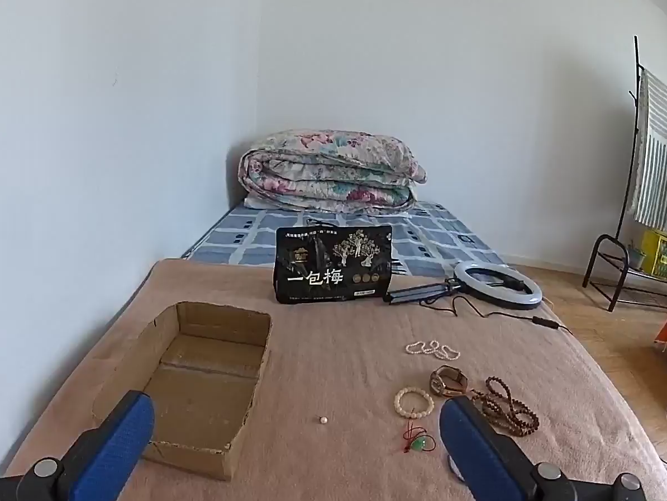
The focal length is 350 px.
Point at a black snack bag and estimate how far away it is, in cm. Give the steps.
Position in the image: (322, 261)
Edge pixels: (330, 225), (335, 300)
Size in pixels = sqrt((335 - 330)^2 + (300 - 225)^2) = 75 px
Real size ≈ 15.1 cm
Distance from the camera = focal length * real size / size in pixels = 350 * 15.1 / 75 = 70.5 cm
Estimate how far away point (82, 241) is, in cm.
49.5
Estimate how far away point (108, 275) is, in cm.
58.3
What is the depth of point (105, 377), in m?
0.452
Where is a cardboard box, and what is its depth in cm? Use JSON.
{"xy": [198, 359], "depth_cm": 50.1}
